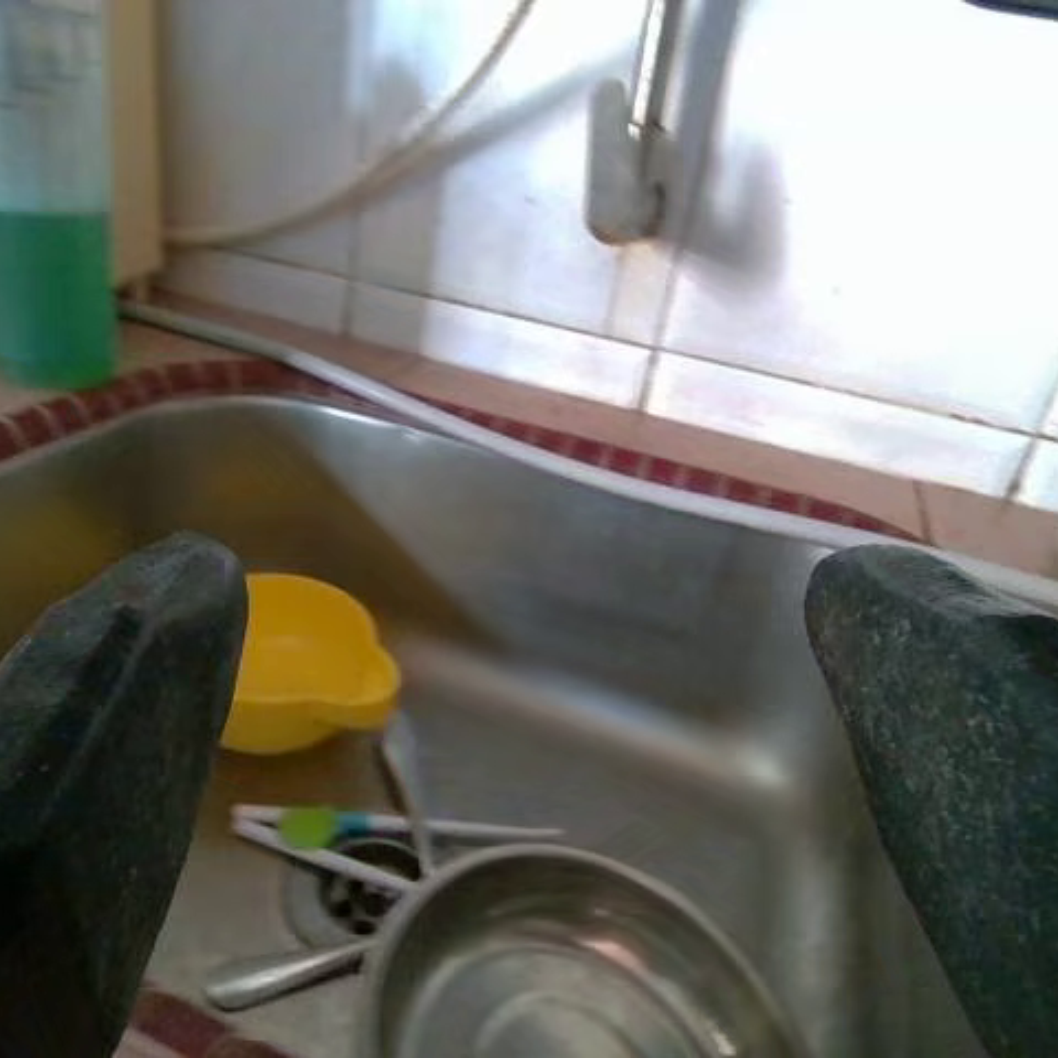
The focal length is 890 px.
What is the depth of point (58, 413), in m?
0.41
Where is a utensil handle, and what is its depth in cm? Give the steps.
Pixel: (245, 981)
Edge pixels: (205, 997), (361, 941)
Size in pixels = sqrt((361 - 205)^2 + (997 - 941)^2) = 166 px
Actual size ≈ 6.2 cm
Depth = focal length * actual size / size in pixels = 890 * 6.2 / 166 = 33.2 cm
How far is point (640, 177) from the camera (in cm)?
40.4
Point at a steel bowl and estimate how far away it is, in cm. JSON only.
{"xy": [534, 948], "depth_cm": 34.4}
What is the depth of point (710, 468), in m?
0.45
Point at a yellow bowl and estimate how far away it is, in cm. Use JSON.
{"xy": [318, 677], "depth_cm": 44.6}
